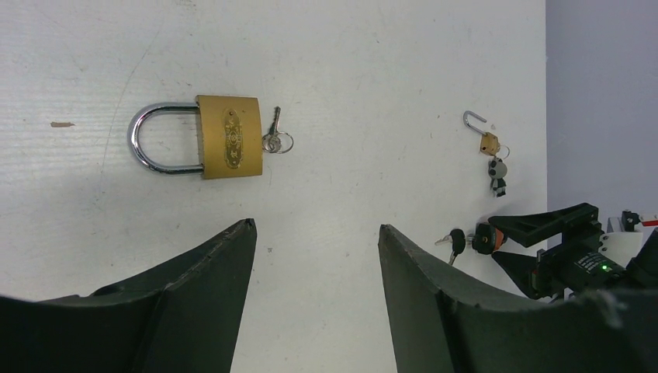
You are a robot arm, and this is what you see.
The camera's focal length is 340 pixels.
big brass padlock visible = true
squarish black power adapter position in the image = not found
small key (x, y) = column 274, row 134
